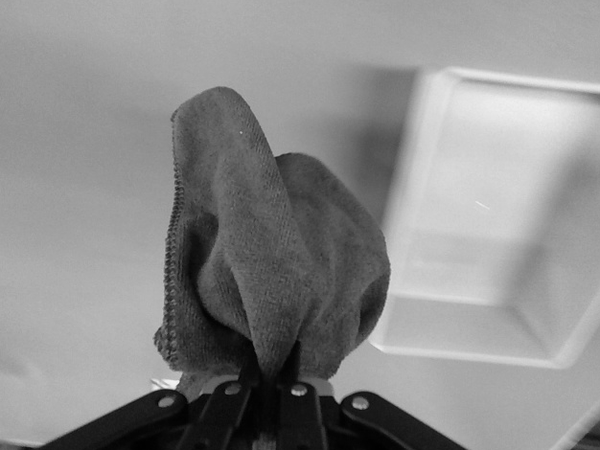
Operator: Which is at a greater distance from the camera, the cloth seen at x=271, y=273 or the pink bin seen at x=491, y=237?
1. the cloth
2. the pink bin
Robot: 2. the pink bin
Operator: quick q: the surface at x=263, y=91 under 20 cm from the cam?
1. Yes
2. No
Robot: 2. No
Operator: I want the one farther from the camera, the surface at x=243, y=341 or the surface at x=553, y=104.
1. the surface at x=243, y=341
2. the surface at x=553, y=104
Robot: 2. the surface at x=553, y=104
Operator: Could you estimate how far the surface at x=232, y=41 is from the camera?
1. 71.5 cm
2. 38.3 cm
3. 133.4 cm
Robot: 2. 38.3 cm
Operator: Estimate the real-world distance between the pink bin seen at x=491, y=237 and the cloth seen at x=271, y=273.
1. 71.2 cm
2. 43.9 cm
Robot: 2. 43.9 cm
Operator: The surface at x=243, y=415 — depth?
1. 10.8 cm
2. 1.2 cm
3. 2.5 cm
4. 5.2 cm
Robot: 1. 10.8 cm
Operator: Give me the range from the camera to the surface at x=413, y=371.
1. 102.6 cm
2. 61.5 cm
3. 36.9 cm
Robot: 2. 61.5 cm
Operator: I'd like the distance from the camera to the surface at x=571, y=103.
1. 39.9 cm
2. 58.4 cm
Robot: 1. 39.9 cm
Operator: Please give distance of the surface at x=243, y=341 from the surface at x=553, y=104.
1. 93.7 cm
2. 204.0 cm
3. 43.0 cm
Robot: 3. 43.0 cm
